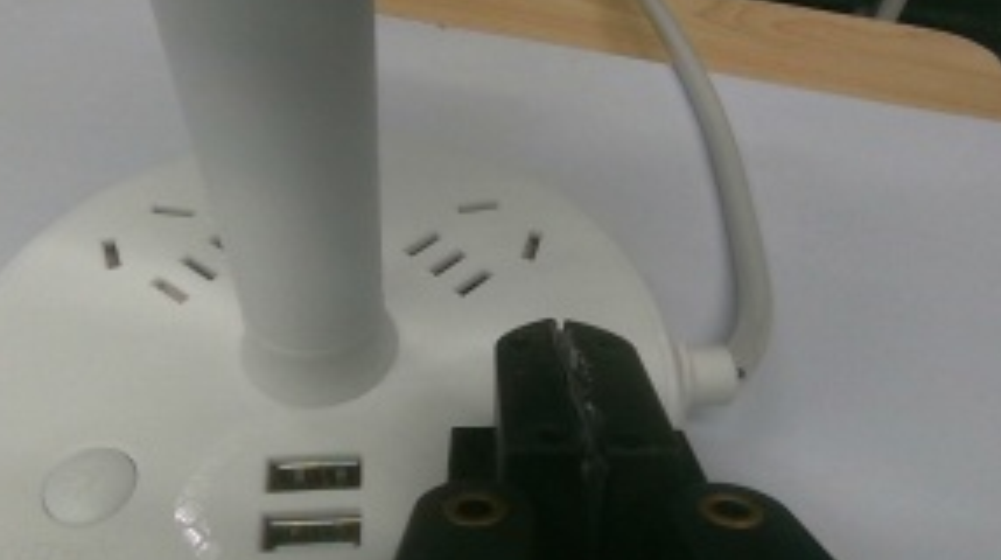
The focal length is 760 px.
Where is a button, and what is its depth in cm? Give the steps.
Location: (82, 488)
Opposite edges: (43, 488), (134, 488)
Size in the image = 134 - 43 = 91 px
Physical size ≈ 1.2 cm
Distance = focal length * physical size / size in the image = 760 * 1.2 / 91 = 10.0 cm
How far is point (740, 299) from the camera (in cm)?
16.6
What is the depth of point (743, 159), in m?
0.205
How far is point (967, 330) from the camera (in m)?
0.172
